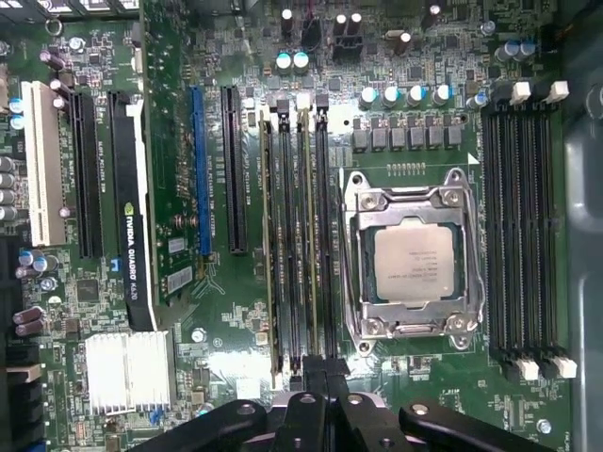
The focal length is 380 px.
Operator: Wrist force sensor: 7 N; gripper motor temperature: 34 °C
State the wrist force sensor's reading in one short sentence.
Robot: The wrist force sensor reads 7 N.
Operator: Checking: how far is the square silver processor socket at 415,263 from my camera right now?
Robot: 203 mm
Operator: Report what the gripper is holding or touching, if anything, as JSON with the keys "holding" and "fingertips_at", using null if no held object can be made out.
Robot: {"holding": null, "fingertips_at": "lower ends of the memory slots left of the processor"}
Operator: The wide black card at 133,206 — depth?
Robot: 139 mm
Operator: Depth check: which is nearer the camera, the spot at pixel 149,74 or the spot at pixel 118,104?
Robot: the spot at pixel 149,74
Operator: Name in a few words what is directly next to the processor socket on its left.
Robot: a bank of memory slots
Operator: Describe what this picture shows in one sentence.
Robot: A black gripper reaches in from the bottom over a green computer motherboard with a processor, memory slots, an NVIDIA Quadro card and a white heatsink.
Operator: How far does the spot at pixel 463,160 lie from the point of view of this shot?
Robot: 209 mm
